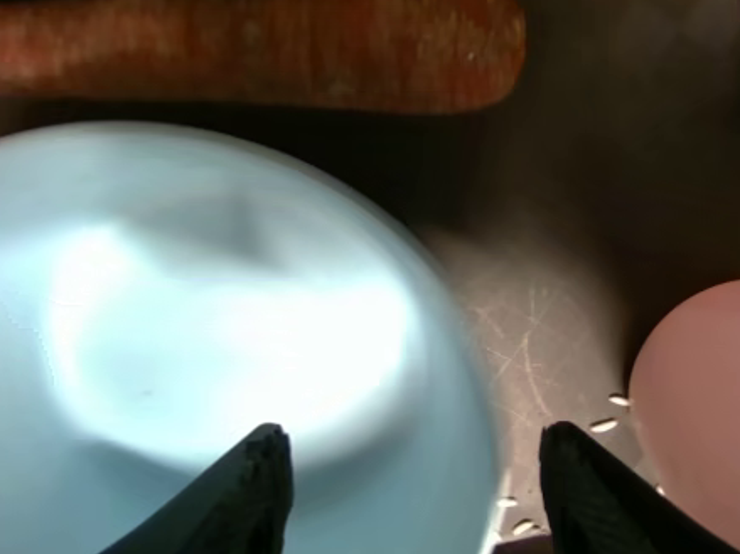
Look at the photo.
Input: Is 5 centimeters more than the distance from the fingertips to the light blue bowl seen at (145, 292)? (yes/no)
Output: No.
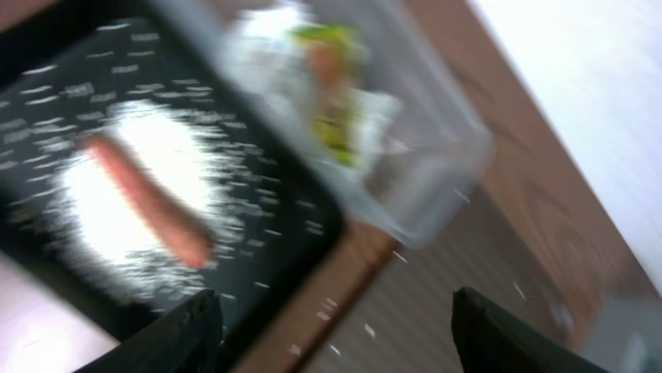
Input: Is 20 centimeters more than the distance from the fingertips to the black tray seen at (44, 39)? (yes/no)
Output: No.
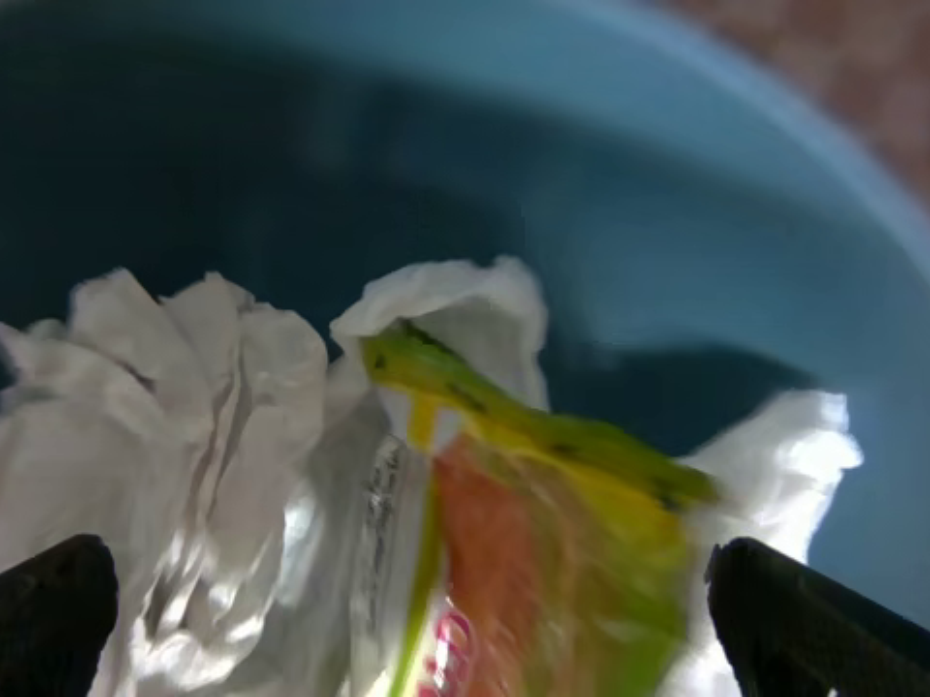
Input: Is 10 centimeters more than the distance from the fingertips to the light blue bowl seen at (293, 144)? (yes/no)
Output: Yes.
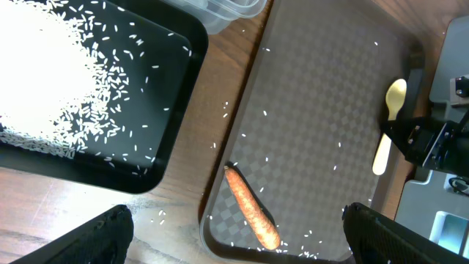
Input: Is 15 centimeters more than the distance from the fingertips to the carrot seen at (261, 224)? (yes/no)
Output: No.
